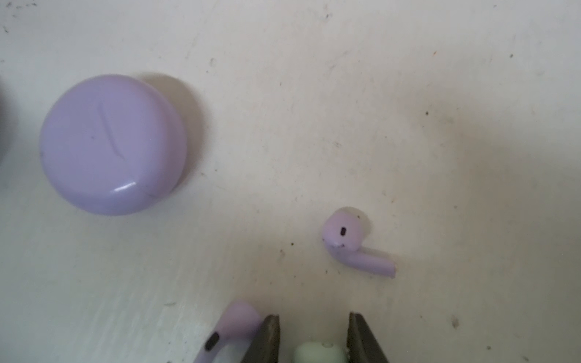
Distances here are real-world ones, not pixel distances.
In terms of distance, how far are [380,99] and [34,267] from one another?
0.156 metres

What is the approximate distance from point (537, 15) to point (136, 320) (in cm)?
20.9

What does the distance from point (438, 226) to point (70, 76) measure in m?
0.167

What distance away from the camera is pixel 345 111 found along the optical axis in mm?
104

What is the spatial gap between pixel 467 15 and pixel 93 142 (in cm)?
15.6

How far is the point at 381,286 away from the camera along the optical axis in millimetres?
95

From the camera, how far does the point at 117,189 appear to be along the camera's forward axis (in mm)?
90

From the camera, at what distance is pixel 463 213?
0.311 ft

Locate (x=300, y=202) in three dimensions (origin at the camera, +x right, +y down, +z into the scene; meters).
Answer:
(0.005, 0.008, 0.102)

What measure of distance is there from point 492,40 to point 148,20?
0.498ft

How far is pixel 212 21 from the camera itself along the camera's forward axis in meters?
0.114

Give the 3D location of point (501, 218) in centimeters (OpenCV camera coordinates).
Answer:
(8.7, 1.4, 9.3)

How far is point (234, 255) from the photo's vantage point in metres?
0.102

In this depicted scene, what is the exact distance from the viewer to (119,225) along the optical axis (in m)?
0.108

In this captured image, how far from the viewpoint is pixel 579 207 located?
3.54 inches

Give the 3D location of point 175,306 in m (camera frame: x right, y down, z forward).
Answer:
(-0.045, 0.047, 0.102)

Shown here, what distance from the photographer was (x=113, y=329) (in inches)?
4.07

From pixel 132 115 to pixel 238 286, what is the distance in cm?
7.0
